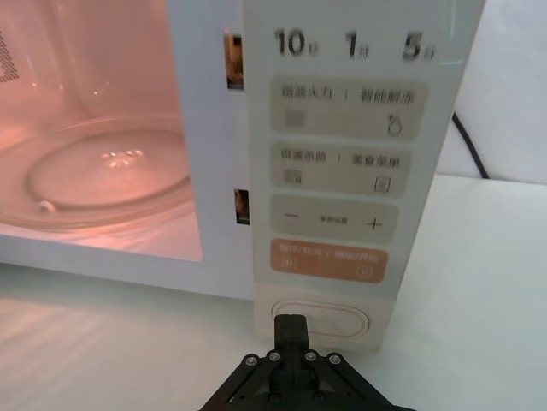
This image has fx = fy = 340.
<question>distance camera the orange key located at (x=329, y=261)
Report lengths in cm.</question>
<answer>17.0</answer>
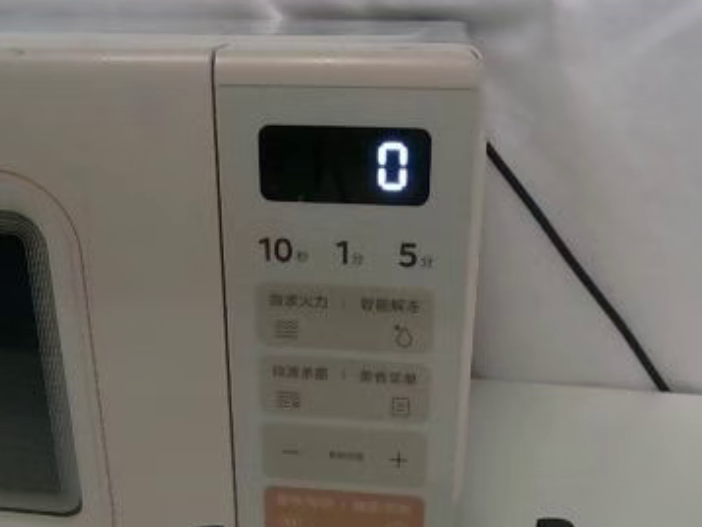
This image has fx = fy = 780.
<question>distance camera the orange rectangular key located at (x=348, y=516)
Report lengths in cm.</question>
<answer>27.3</answer>
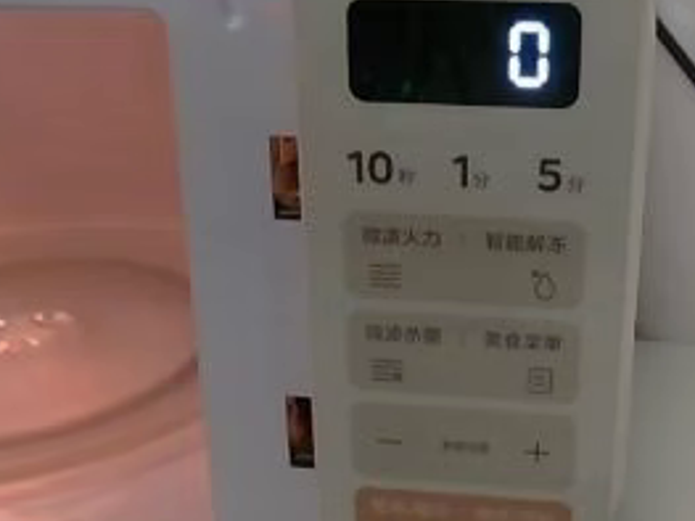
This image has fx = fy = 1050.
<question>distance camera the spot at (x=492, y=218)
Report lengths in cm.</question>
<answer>24.0</answer>
